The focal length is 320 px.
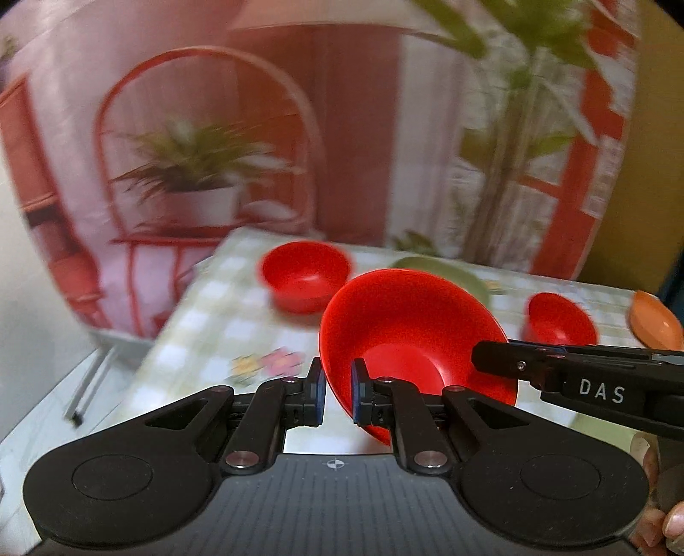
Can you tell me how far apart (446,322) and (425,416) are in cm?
12.1

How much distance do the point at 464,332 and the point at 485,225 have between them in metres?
0.373

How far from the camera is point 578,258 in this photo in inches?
18.26

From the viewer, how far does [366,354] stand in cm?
18.9

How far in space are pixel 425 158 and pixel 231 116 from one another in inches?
11.45

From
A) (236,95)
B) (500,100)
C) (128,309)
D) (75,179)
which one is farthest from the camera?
(128,309)

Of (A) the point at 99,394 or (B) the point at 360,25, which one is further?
(A) the point at 99,394

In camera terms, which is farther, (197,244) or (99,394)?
(99,394)

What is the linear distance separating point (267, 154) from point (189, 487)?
47.6 cm

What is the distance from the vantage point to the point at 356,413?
0.102m

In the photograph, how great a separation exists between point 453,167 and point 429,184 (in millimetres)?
48

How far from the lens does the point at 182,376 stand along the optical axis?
310 millimetres

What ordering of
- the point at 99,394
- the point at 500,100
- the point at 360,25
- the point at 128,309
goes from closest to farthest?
the point at 360,25
the point at 500,100
the point at 128,309
the point at 99,394

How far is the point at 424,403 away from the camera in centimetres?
8.5

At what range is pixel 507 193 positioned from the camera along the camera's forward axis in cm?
43.6

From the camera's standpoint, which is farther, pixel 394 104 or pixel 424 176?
pixel 424 176

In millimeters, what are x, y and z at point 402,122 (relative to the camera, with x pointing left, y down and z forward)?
(-93, -228, 394)

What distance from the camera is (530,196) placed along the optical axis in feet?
1.401

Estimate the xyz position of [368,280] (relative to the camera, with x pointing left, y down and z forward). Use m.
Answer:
(-0.018, -0.003, 0.174)

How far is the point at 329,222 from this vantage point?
0.544m

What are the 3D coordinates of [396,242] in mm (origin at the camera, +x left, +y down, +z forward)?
(-107, -78, 550)

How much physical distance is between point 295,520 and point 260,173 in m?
0.500

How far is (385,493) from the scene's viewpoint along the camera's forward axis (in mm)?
49
